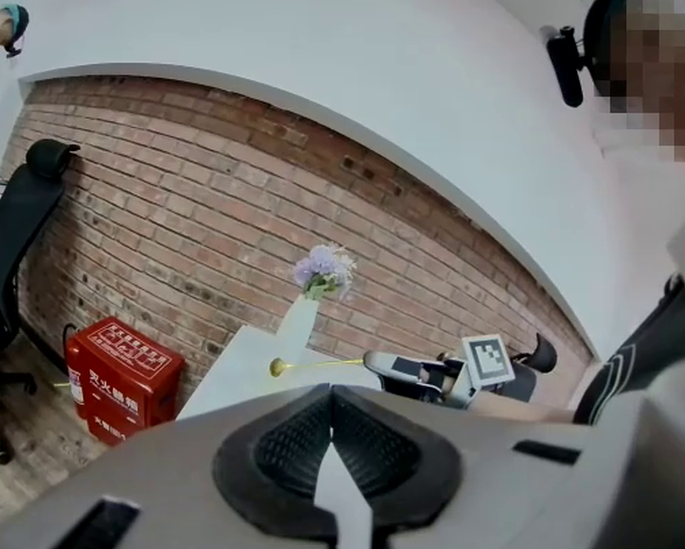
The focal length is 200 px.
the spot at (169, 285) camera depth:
57.2 cm
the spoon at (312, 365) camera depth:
59.4 cm
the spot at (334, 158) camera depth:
63.6 cm
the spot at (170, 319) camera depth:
58.3 cm
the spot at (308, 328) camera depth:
46.1 cm
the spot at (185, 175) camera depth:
54.3 cm
